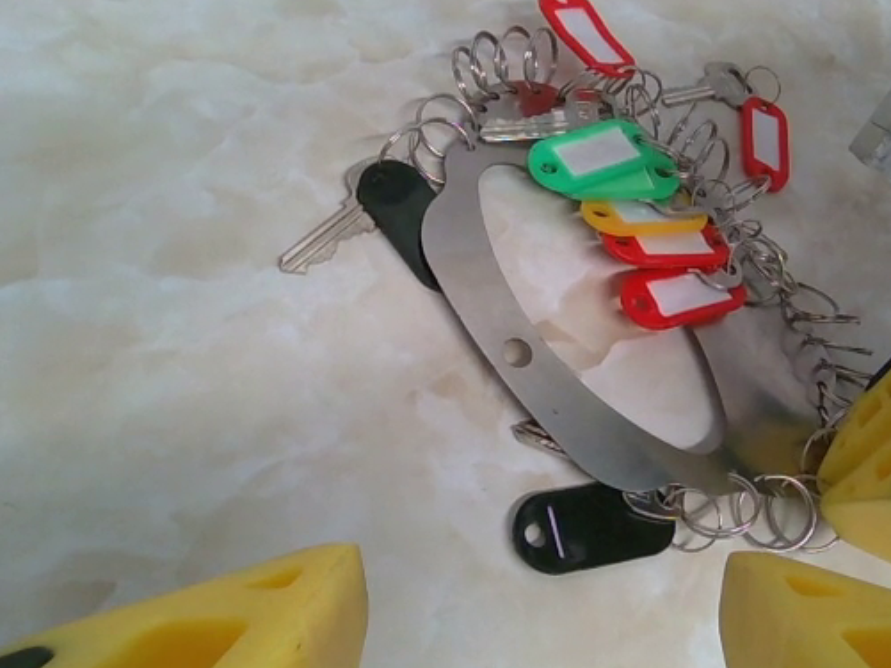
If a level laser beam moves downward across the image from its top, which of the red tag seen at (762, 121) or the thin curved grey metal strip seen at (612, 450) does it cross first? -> the red tag
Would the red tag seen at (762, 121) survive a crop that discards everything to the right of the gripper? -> no
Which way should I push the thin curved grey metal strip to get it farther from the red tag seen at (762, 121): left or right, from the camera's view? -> left
